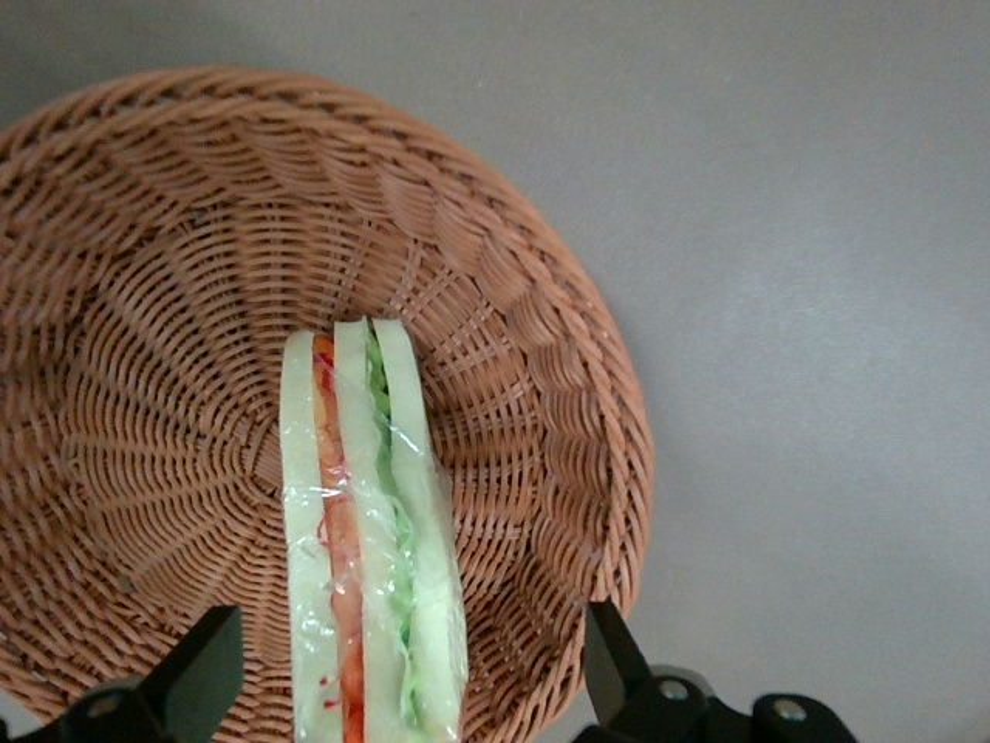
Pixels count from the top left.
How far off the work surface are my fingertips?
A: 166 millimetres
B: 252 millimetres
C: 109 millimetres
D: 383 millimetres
C

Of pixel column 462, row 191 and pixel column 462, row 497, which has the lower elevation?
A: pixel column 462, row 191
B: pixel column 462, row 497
B

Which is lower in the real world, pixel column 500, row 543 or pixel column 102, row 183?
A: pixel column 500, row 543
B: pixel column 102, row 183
A

